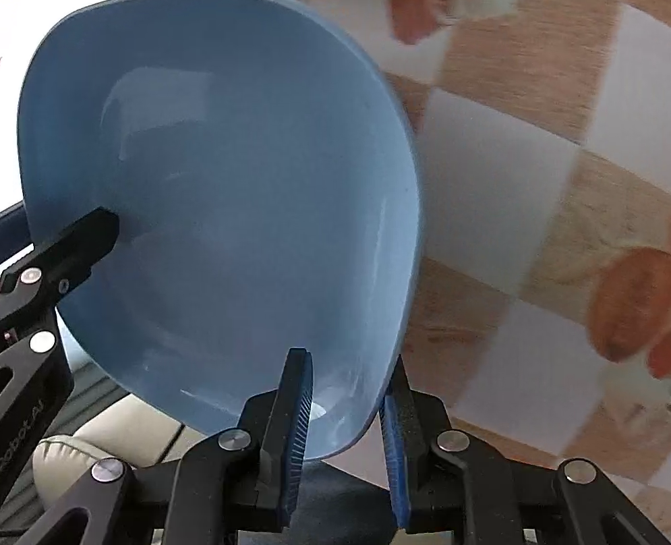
Say the depth of the surface at (231, 127). 10.9 centimetres
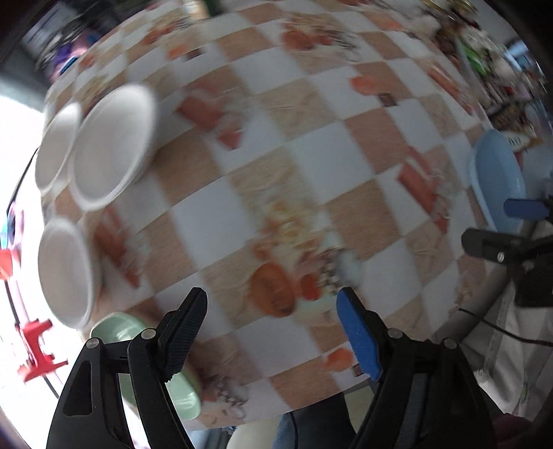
Say the depth of the surface at (334, 101). 21.6 centimetres
